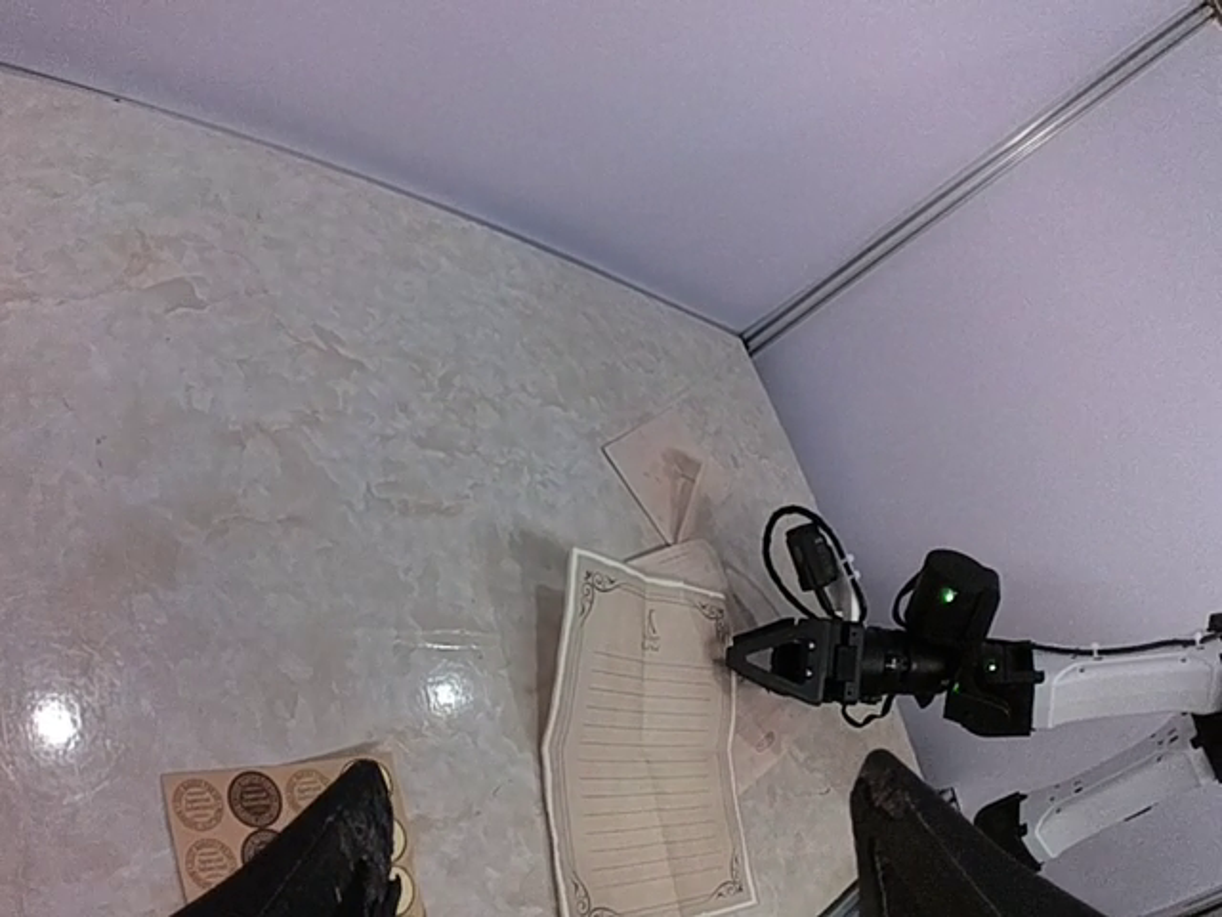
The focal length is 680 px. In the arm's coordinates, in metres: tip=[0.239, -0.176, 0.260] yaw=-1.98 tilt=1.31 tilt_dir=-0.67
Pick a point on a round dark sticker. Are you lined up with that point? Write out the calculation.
Round dark sticker: at (252, 791)
Where the gripper would land if lowered straight down: (231, 862)
Gap right in the picture ≈ 0.004 m
Gap up in the picture ≈ 0.037 m
Picture right, in the arm's axes = (cos(yaw), sin(yaw)) = (cos(-1.98), sin(-1.98)) = (-0.398, -0.917)
Picture up, in the arm's axes = (-sin(yaw), cos(yaw)) = (0.917, -0.398)
Move = gap right · picture right + gap up · picture up = 0.004 · (-0.398, -0.917) + 0.037 · (0.917, -0.398) = (0.032, -0.018) m
Target = tip + move = (0.239, -0.176) + (0.032, -0.018) = (0.271, -0.194) m
Length of the move = √(0.032² + (-0.018)²) = 0.037 m
Lined up (within 0.02 m)? 0.037 ≥ 0.02, so no
